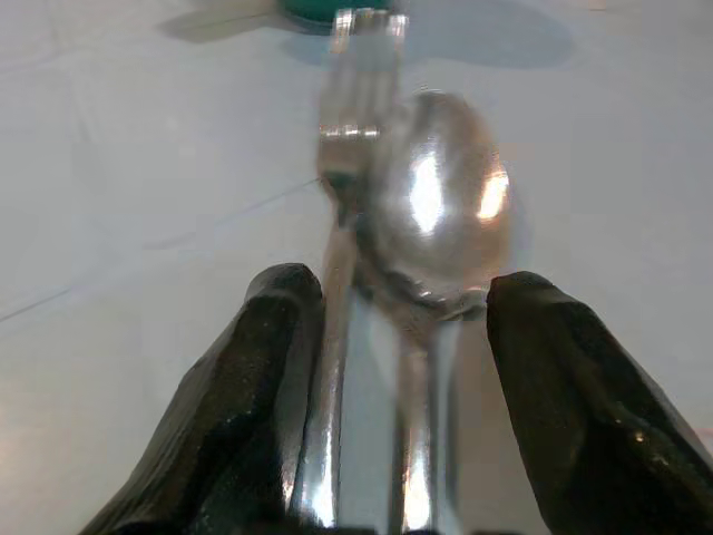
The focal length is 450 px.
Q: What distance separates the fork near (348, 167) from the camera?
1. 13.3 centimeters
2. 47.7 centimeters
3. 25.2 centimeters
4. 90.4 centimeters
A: 1
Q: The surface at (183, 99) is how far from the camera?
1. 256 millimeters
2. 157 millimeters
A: 2
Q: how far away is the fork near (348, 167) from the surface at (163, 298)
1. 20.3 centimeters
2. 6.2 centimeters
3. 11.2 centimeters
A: 2
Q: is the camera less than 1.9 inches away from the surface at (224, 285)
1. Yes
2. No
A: 2
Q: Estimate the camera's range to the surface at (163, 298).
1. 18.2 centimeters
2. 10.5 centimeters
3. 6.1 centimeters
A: 2
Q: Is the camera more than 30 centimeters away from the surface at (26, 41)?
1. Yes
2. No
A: 2
